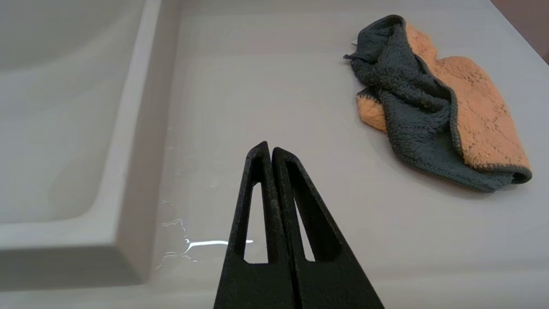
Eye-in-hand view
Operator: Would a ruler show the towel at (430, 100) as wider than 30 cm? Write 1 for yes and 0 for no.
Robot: 0
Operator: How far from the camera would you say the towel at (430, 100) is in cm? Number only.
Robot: 27.3
